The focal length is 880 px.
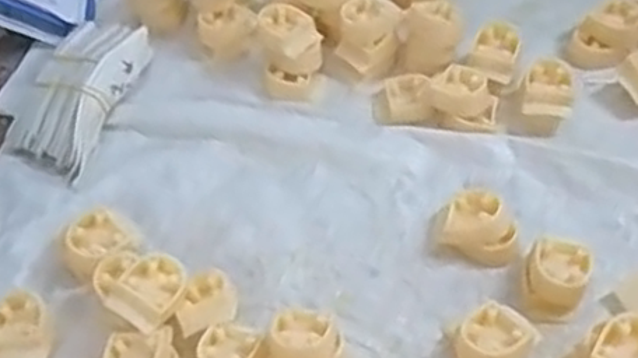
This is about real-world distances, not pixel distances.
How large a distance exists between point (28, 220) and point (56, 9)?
0.279 m

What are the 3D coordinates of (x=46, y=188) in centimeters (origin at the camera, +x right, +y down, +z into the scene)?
(-25.6, 0.9, 83.3)

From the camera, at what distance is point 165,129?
887 mm

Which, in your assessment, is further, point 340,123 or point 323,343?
point 340,123

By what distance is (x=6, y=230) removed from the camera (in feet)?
2.644

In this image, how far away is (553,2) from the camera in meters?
0.997

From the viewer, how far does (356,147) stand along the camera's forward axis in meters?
0.852

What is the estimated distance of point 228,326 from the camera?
698 mm

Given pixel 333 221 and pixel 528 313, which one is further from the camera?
pixel 333 221

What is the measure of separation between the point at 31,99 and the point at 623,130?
582mm

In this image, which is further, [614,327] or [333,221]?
[333,221]

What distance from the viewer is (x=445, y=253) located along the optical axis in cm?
76.2

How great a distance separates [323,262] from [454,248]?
0.373 feet

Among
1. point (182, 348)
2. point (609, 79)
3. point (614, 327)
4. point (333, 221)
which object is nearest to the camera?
point (614, 327)

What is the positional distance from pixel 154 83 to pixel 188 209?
179 mm

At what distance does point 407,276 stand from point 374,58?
0.254 m

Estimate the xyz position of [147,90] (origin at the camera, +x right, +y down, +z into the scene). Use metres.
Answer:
(-0.178, -0.092, 0.917)

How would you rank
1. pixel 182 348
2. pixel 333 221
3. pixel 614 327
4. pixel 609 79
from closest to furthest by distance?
1. pixel 614 327
2. pixel 182 348
3. pixel 333 221
4. pixel 609 79

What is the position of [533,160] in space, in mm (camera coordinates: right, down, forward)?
(197, -17, 809)

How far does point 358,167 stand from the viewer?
2.743ft

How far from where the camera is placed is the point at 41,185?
0.836 metres

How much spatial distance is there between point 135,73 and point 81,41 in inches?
2.87

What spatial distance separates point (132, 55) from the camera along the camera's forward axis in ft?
3.014
